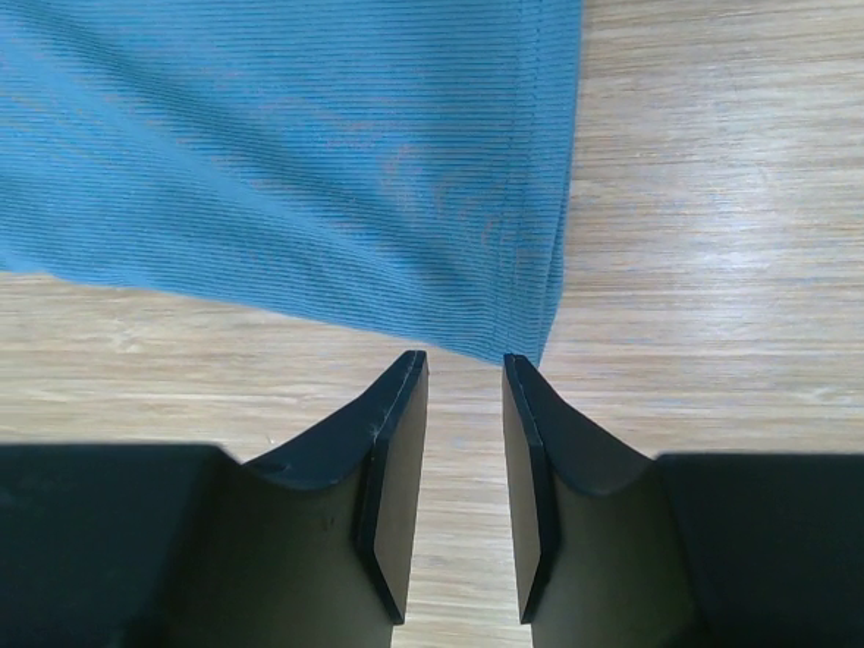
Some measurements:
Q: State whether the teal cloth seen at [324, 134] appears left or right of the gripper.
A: left
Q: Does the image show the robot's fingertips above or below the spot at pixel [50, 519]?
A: above
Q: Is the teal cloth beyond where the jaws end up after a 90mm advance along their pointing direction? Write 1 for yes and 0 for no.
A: 0
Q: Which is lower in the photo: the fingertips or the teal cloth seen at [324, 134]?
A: the fingertips
